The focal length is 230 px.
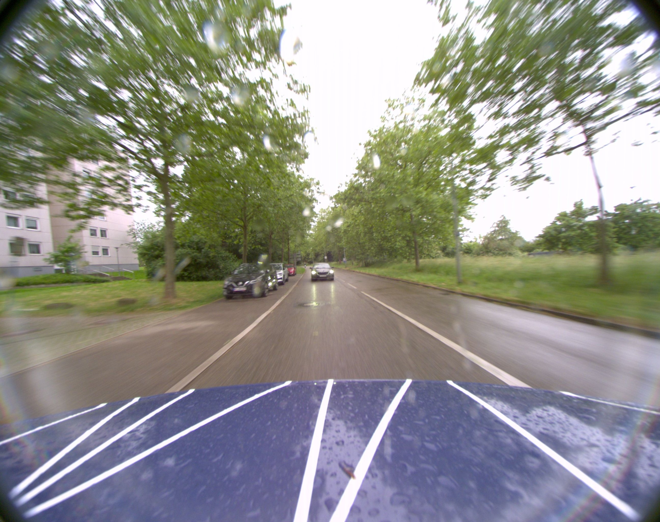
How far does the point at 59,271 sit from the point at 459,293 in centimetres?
3709

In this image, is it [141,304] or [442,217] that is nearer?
[141,304]

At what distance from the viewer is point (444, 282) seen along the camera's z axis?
12764 millimetres

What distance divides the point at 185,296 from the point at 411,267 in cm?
1816

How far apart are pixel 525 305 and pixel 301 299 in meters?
7.93

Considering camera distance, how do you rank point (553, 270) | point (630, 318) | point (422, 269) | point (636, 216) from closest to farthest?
point (630, 318) → point (553, 270) → point (422, 269) → point (636, 216)

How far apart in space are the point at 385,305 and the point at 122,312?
956cm

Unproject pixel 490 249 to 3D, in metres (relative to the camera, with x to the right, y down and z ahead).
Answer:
(35.43, -3.03, 51.55)

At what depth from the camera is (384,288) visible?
13.2m

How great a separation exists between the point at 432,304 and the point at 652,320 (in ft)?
15.3

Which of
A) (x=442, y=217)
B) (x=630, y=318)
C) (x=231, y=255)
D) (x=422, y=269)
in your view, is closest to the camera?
(x=630, y=318)

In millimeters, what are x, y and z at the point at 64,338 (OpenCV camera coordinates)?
(-6892, 1924, 5983)

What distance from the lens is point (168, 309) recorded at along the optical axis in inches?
341

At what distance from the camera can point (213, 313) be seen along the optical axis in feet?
25.8

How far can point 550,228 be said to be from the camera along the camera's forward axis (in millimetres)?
33111

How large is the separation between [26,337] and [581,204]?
48866 millimetres

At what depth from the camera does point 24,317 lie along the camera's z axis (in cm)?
856

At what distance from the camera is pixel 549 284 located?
8648 millimetres

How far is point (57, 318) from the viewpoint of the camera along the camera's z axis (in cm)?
830

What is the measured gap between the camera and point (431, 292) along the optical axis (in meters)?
10.9

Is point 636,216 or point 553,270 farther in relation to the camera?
point 636,216

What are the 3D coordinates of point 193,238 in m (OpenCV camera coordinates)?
(-12.96, -2.35, 21.77)

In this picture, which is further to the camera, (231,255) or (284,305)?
(231,255)
